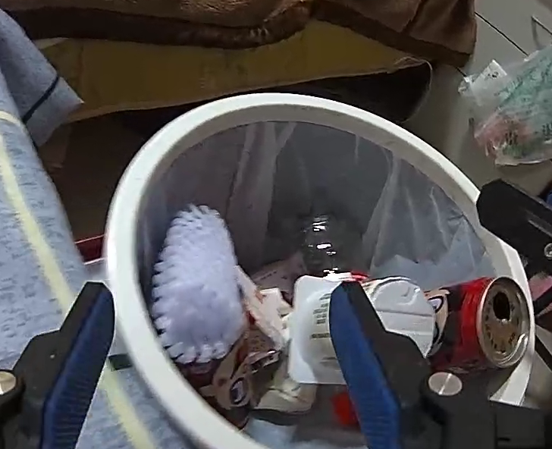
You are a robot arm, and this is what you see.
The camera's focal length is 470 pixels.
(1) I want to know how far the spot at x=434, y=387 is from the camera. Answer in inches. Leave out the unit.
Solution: 3.2
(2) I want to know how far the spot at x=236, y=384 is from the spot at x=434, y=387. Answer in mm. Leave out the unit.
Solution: 160
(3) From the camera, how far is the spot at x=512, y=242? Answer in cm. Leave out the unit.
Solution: 13.9
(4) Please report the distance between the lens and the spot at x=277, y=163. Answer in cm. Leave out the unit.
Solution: 31.4
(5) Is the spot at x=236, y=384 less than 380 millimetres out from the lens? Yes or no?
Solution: yes
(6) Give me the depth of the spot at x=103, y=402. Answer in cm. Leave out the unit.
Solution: 15.4
